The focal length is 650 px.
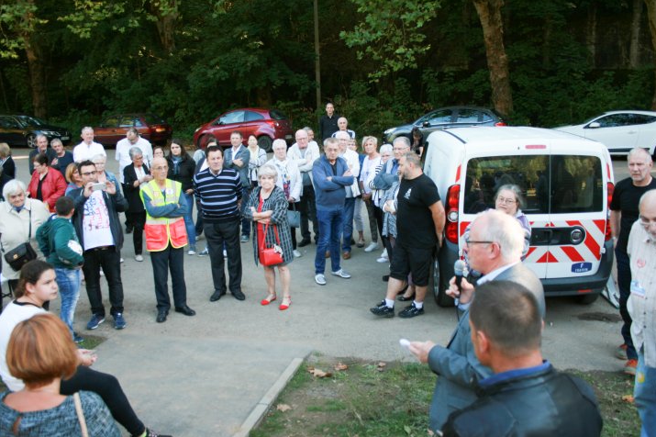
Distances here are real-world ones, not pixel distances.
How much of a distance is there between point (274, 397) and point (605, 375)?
300cm

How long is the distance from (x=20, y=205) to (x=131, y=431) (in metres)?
3.46

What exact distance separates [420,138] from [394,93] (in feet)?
54.1

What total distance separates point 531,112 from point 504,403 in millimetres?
24158

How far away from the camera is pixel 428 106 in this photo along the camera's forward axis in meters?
27.3

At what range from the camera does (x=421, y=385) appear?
560cm

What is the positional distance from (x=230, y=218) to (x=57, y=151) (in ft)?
13.5

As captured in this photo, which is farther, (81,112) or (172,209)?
(81,112)

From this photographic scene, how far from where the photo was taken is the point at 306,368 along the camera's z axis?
6.02 metres

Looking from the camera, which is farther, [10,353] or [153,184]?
[153,184]

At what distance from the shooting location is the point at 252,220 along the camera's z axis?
7700 millimetres

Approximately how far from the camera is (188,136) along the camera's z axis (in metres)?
28.1

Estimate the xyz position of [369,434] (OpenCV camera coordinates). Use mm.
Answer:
(305, 1599, 4809)

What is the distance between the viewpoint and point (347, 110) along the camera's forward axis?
26037 millimetres

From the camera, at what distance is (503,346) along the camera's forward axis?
2.39 metres

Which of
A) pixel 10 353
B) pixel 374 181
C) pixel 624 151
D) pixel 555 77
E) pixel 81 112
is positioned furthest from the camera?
pixel 81 112

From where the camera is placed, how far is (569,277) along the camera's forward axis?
6.95 m

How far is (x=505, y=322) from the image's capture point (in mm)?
2408

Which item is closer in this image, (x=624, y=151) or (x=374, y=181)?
(x=374, y=181)

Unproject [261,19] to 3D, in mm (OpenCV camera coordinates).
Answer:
(-2759, -8183, 26584)

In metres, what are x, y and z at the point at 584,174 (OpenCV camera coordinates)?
(2.70, -0.46, 6.83)

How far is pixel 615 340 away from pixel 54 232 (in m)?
5.77

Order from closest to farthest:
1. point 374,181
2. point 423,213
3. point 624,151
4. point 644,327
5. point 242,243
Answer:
point 644,327 < point 423,213 < point 374,181 < point 242,243 < point 624,151
